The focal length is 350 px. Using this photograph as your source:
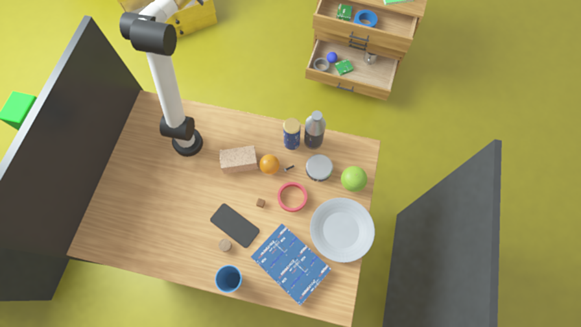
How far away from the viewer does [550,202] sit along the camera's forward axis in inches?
78.08

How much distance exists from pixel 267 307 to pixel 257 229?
90.6 centimetres

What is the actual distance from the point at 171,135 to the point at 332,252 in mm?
585

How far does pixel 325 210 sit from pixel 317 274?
0.19 meters

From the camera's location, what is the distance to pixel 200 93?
87.94 inches

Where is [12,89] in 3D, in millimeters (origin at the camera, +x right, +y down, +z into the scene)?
(-1782, -476, 2245)

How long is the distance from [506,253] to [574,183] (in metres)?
0.62

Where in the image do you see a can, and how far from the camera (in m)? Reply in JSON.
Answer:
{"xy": [319, 167], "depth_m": 1.098}

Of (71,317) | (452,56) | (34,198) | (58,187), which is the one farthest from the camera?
(452,56)

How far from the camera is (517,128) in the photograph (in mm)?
2147

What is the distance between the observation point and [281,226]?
3.413ft

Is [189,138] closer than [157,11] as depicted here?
No

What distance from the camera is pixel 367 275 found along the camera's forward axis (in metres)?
1.84

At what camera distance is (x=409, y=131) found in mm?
2140

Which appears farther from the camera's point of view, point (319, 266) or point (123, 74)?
point (123, 74)

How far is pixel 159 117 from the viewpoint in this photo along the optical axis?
1.20 meters

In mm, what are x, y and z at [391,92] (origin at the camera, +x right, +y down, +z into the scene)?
(645, -454, 2238)

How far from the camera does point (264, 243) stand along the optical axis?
40.24 inches

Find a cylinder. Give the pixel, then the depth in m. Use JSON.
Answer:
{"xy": [225, 245], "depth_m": 1.023}

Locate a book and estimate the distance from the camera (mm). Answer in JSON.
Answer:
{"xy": [290, 263], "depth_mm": 1002}
